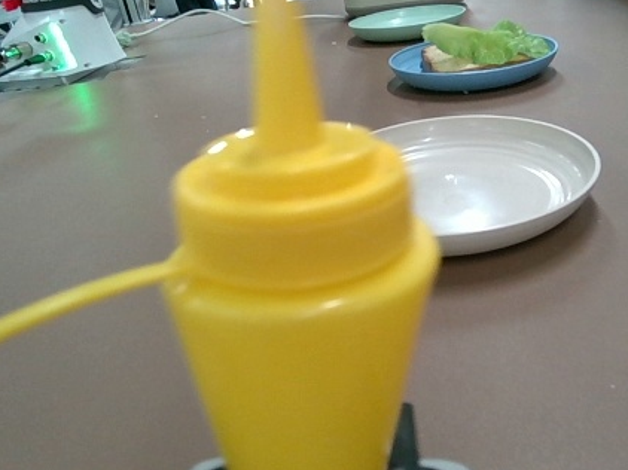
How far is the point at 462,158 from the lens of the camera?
429mm

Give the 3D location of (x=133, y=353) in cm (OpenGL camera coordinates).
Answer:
(-9.1, -6.0, -30.6)

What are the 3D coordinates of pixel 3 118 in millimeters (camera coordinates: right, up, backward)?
(-424, 162, -841)

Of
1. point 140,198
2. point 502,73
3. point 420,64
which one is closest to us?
point 140,198

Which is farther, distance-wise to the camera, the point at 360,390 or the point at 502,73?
the point at 502,73

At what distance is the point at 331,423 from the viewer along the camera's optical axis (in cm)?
8.2

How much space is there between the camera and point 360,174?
0.237 ft

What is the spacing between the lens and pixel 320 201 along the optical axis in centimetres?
6.9

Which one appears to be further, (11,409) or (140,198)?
(140,198)

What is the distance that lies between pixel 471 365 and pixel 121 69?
0.976 metres

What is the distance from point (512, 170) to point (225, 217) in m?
0.363

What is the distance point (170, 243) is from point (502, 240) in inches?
8.92

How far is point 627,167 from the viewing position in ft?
1.278

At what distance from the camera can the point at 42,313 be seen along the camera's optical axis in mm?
340

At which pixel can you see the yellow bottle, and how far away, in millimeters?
(296,360), 74 millimeters

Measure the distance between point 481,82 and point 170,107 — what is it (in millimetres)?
394

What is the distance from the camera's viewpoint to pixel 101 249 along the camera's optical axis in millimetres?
422

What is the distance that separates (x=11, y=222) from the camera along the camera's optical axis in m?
0.494
